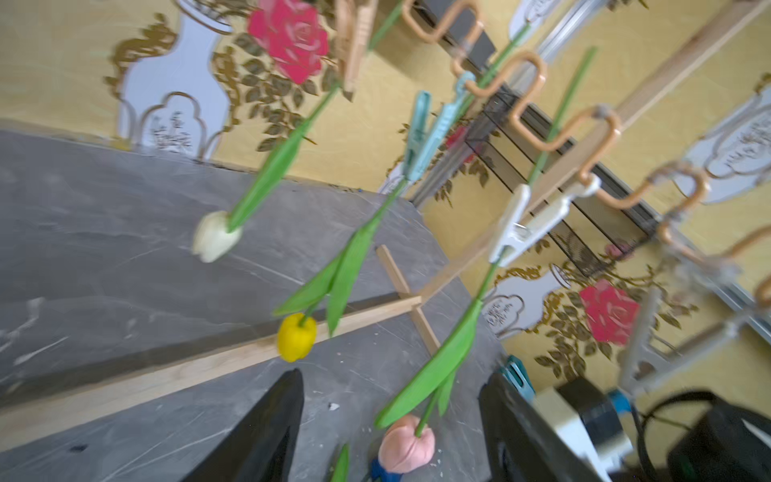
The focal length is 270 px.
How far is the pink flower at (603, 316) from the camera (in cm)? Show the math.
True span ≈ 11.9 cm
Edge pixels: (596, 339), (614, 286)
Apparent span = √((614 − 596)² + (339 − 286)²) = 56 px
Distance from the camera = focal length × true span / apparent span = 270 × 11.9 / 56 = 57.4 cm
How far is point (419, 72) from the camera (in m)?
0.575
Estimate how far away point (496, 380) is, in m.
0.085
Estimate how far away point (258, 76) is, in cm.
43.2
